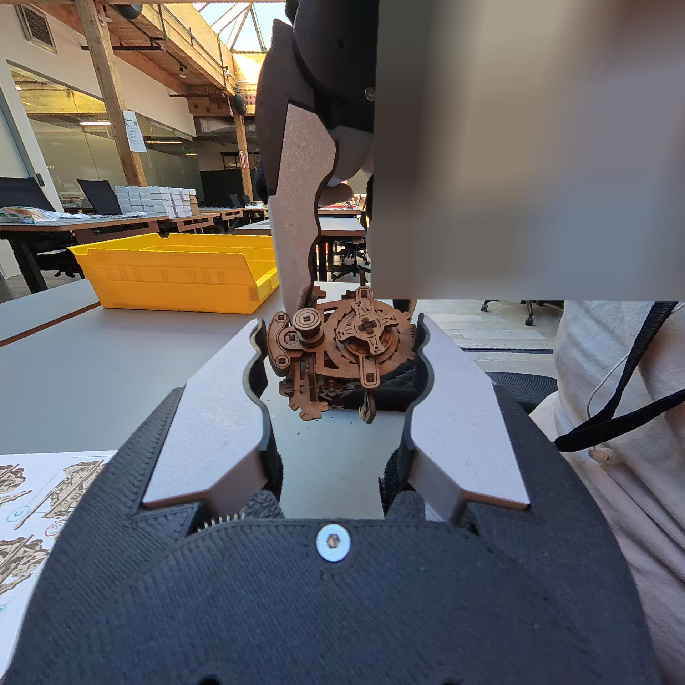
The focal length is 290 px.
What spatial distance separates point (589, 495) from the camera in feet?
0.20

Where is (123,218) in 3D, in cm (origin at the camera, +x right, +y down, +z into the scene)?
(-170.8, -97.2, 224.6)

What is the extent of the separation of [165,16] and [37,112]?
244.2cm

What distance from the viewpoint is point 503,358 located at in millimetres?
1848

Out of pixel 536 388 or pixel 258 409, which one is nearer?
pixel 258 409

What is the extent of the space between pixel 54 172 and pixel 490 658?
21.223 ft

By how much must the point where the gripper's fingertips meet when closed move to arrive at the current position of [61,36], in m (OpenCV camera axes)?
(-4.120, -4.478, 4.063)

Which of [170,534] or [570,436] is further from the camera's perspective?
[570,436]

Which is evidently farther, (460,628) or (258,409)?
(258,409)

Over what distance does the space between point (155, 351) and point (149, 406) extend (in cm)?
12.0

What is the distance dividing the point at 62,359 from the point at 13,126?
226.62 inches

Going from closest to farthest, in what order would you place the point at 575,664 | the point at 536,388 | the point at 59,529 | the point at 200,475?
1. the point at 575,664
2. the point at 200,475
3. the point at 59,529
4. the point at 536,388

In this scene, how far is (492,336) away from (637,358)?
213.6 cm

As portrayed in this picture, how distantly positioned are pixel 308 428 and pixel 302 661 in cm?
21.4

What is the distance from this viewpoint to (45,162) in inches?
158.24

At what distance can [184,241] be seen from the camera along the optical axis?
0.62 m

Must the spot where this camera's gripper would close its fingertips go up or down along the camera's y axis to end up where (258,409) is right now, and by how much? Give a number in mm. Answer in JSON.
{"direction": "down", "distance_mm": 33}

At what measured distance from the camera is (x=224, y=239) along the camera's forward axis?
0.62 meters

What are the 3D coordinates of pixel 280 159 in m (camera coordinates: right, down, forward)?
(-0.028, -0.083, 0.130)

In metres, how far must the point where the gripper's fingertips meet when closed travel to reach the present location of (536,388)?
0.50

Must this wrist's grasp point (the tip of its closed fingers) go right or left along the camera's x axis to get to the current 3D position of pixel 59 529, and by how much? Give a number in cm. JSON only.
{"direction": "left", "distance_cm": 16.7}

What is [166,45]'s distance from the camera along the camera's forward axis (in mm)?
4767

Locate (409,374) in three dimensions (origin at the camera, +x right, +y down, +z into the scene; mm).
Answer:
(69, 33, 293)

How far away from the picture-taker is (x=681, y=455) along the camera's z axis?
193 mm

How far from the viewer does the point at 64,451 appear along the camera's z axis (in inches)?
8.72

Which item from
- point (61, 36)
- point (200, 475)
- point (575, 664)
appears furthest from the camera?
point (61, 36)

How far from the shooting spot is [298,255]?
0.446 ft
